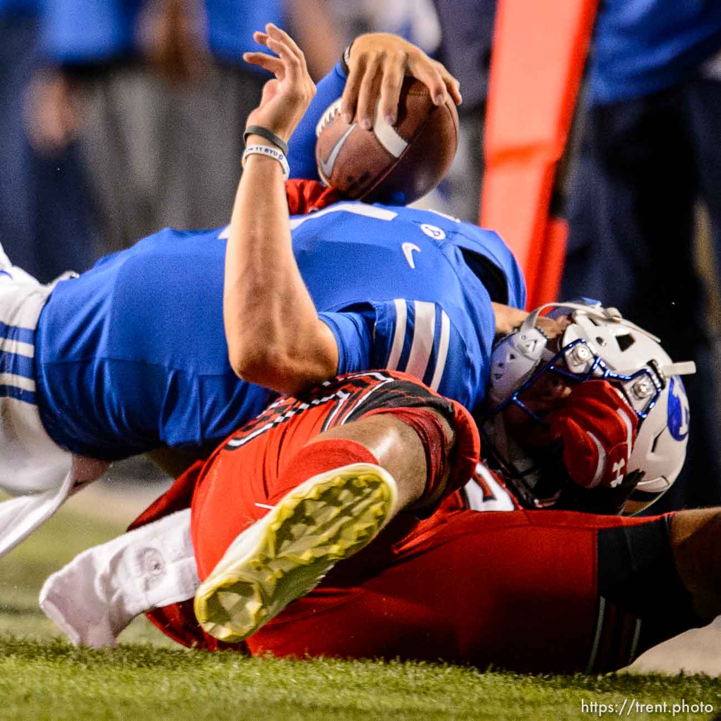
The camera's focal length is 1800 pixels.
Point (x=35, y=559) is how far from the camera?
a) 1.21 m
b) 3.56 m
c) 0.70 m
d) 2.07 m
b
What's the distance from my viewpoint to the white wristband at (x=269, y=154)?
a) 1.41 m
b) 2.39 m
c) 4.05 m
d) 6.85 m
b
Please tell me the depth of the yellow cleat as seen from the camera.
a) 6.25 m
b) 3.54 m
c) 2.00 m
c
